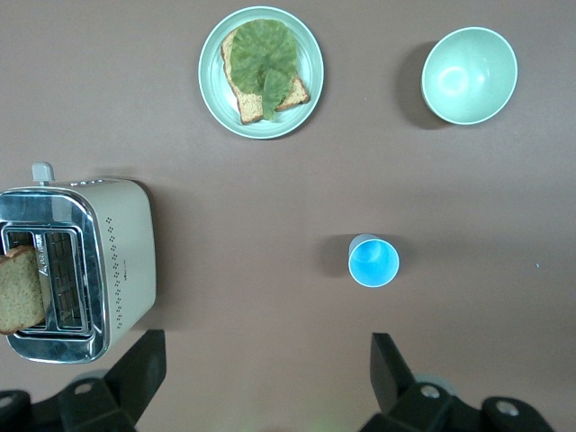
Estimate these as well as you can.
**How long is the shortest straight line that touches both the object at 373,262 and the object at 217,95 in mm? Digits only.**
200

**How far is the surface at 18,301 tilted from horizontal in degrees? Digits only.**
60

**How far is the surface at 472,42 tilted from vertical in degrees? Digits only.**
33

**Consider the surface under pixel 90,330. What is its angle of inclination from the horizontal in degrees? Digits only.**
2

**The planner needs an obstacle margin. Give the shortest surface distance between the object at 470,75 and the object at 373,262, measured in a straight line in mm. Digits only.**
209

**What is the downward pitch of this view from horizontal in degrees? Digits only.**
79

